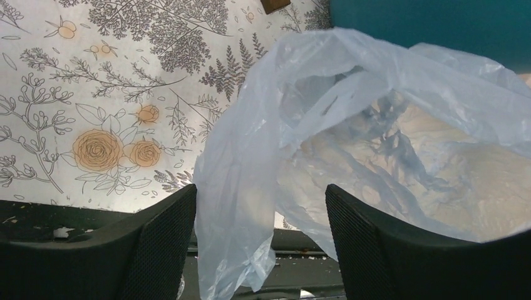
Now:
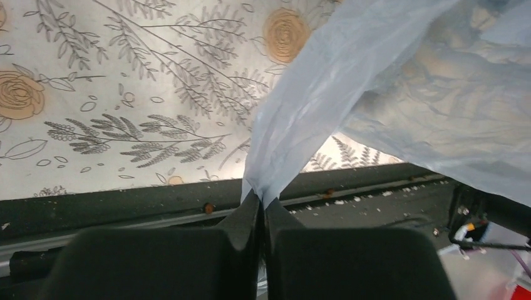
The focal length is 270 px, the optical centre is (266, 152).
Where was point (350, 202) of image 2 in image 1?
[319, 259]
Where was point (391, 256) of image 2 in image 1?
on the gripper
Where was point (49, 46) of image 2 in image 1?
[171, 132]
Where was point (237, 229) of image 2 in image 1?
on the gripper
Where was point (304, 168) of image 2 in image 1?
[290, 226]
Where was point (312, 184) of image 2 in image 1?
[294, 239]
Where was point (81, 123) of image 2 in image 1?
[172, 174]
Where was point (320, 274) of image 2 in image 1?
on the gripper
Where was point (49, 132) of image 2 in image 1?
[154, 176]
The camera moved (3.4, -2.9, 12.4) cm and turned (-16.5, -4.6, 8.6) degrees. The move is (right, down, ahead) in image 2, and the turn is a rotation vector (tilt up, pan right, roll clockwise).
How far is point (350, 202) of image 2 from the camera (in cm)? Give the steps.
In image 1: (319, 259)
Lens distortion: small
Without the rotation = (319, 259) rotated by (16.5, 4.6, -8.6) degrees = (347, 168)
Shift in y = 168 − 202 = -34 px
Pixels from centre = 168 − 152 = 16 px
Depth = (focal length × move down − pixels from centre × move ahead) / shift = (270 × (-2.9) − 16 × 12.4) / (-34) = (-783 − 198.4) / (-34) = -981.4 / (-34) = 28.9 cm
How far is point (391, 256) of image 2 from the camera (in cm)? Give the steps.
In image 1: it moves with the camera, so can't triangulate
Depth ≈ 3.2 cm
